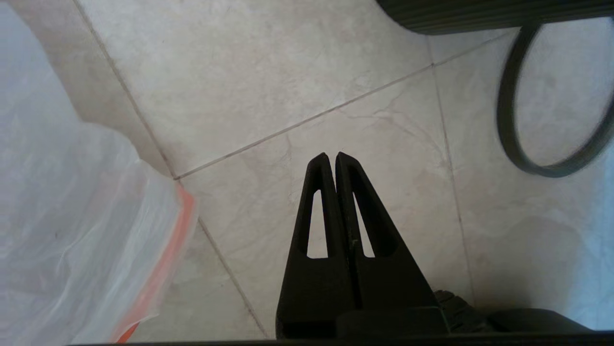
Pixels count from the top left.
1. How much extra depth does pixel (543, 231) have over pixel (69, 43)?
9.9 in
2. How much extra depth does pixel (590, 80) have over pixel (312, 275)?
15.1 in
3. How much extra depth does pixel (516, 321) have over pixel (302, 285)?
15.6 in
4. how far away is pixel (102, 280) from the camera in this shot
8.2 in
5. Can you measure pixel (516, 321) to pixel (312, 275)?
21.3 in
